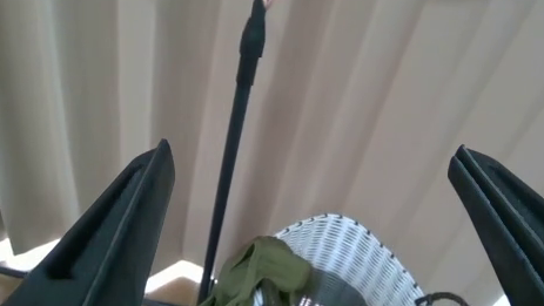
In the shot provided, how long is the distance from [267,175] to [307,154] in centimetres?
11.4

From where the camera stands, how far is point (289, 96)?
79.7 centimetres

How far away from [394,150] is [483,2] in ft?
1.135

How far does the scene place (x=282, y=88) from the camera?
789 mm

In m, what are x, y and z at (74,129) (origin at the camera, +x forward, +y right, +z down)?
(0.863, -0.441, -0.052)

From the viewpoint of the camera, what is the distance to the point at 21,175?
92.6cm

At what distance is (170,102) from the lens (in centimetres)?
82.9

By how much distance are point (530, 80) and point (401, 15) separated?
32.3cm

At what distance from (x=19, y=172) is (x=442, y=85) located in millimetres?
991

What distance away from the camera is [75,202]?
992mm

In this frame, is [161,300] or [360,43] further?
[161,300]

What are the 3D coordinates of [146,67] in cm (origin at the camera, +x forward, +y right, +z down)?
(78.5, -25.4, -17.3)

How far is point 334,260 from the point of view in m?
0.842

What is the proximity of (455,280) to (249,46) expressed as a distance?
3.000 feet

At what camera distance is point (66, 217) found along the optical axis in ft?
3.327

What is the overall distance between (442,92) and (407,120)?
92mm

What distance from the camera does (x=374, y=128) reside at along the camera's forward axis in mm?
842

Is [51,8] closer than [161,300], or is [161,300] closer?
[51,8]

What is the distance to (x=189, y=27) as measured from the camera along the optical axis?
737 millimetres

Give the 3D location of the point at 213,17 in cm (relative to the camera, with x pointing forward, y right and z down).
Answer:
(72.4, -10.9, -25.3)
